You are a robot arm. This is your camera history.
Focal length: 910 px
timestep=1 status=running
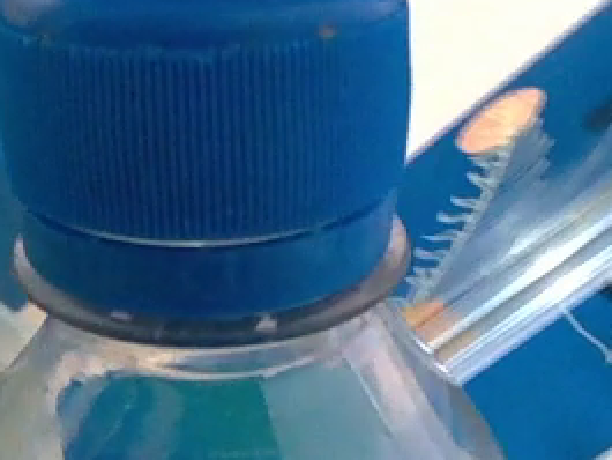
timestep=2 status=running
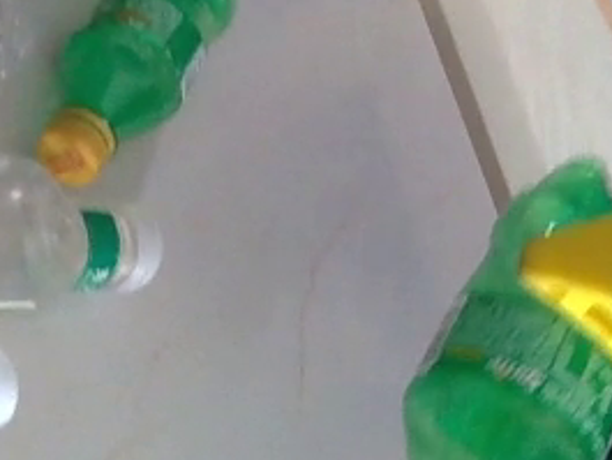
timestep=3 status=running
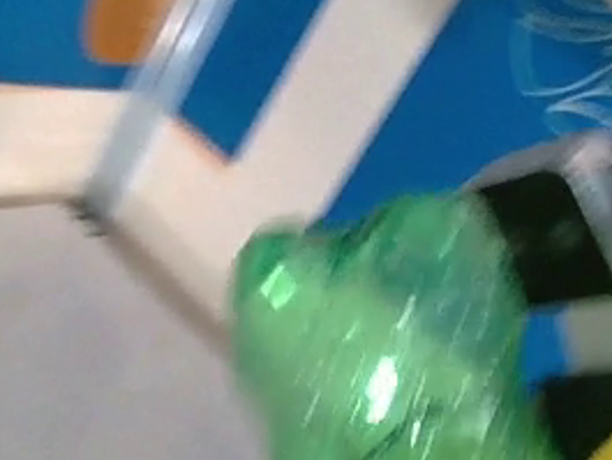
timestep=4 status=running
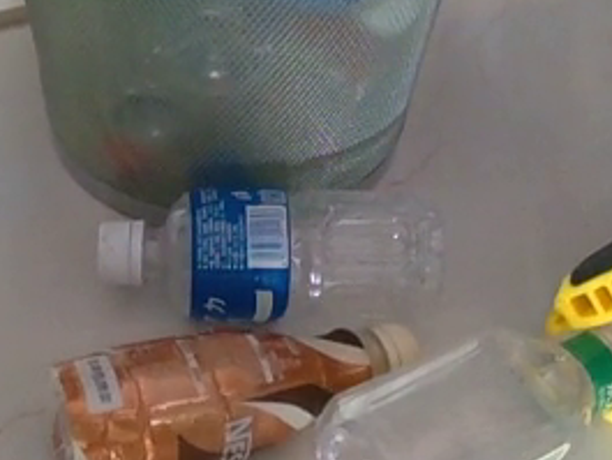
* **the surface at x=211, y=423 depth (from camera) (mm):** 356
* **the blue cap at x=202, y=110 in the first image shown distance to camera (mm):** 63
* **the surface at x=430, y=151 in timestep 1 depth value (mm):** 470
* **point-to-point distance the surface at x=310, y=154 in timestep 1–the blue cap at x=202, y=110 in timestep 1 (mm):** 9
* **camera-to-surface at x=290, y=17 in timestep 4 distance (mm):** 380
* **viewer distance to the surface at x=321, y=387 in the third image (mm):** 172
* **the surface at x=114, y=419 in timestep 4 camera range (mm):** 344
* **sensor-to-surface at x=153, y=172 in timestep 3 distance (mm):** 988
